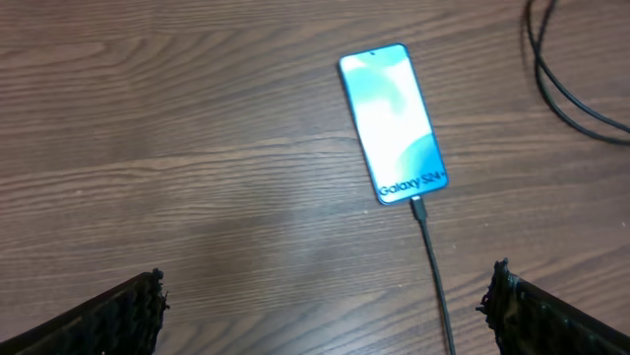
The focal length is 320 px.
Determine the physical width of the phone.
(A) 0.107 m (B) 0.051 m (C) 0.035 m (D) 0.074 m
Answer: D
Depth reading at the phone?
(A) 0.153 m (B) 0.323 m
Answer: B
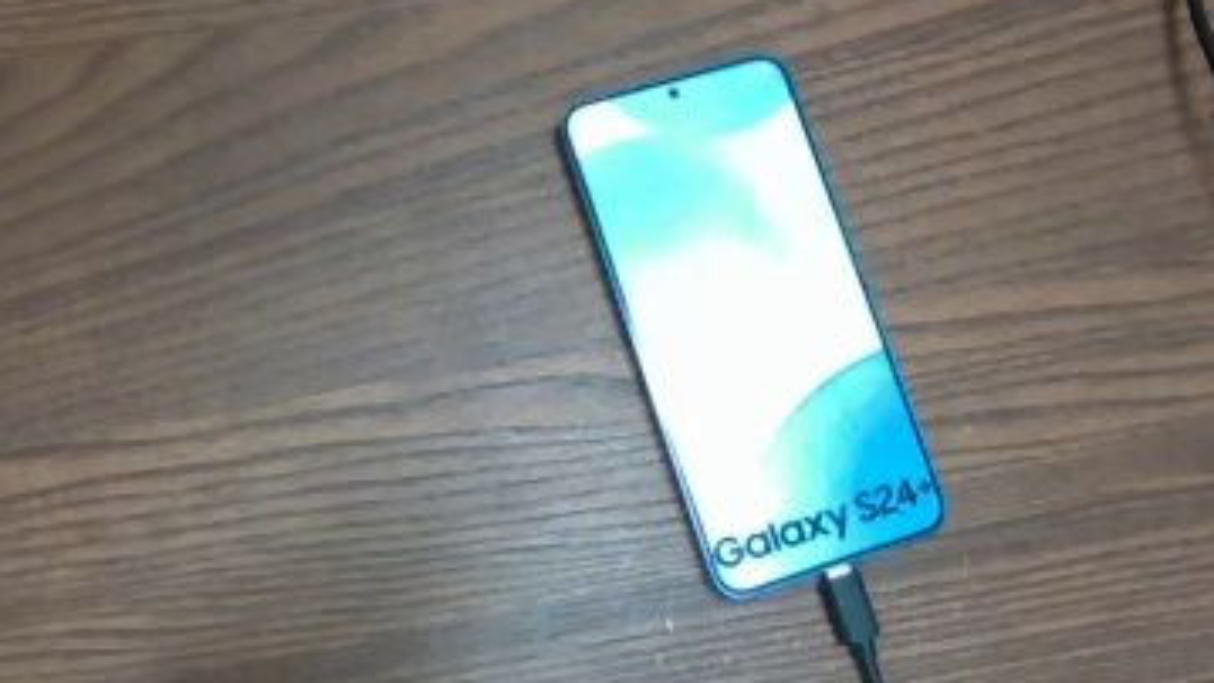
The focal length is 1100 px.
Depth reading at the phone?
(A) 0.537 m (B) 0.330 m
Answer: B
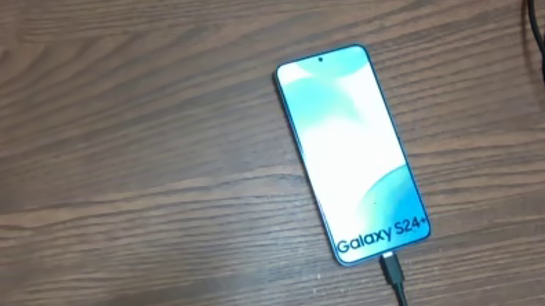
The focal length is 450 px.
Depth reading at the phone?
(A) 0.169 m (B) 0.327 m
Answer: B
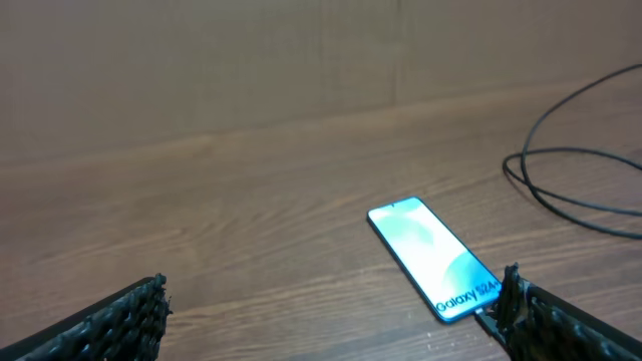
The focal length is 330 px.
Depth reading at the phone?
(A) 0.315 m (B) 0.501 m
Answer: A
